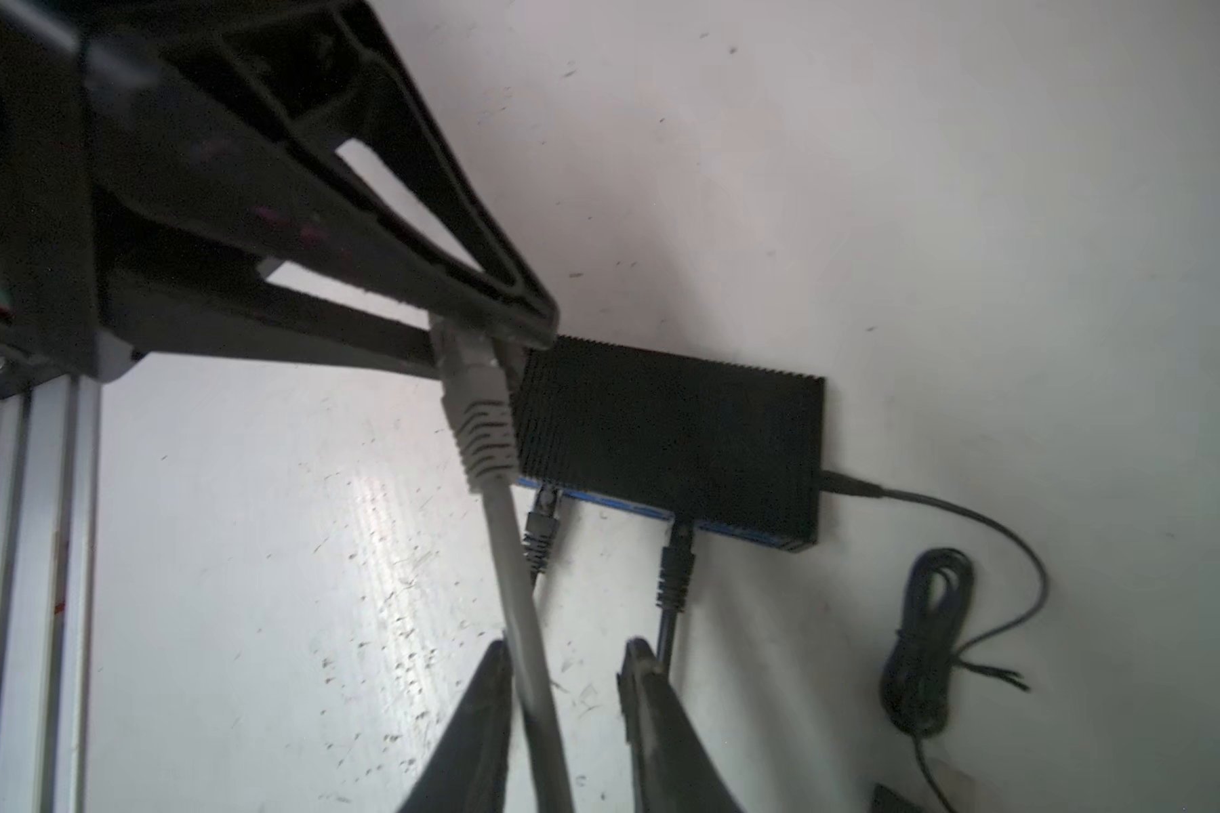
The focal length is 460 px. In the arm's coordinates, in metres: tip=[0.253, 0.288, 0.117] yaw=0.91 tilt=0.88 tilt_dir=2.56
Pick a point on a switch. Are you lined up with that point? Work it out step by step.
Switch: pixel (672, 428)
Where the gripper would land if it went straight down: (561, 660)
Error right in the image: about 0.039 m
Error up in the image: about 0.074 m
Image right, in the arm's axes = (cos(yaw), sin(yaw)) = (cos(0.91), sin(0.91)) = (0.614, 0.790)
Image up, in the arm's axes = (-sin(yaw), cos(yaw)) = (-0.790, 0.614)
Move = error right * image right + error up * image up = 0.039 * (0.614, 0.790) + 0.074 * (-0.790, 0.614) = (-0.035, 0.076) m
New position = tip + move = (0.253, 0.288) + (-0.035, 0.076) = (0.218, 0.364) m
Length of the move = sqrt((-0.035)^2 + 0.076^2) = 0.084 m
Lined up (within 0.02 m)? 0.084 >= 0.02, so no
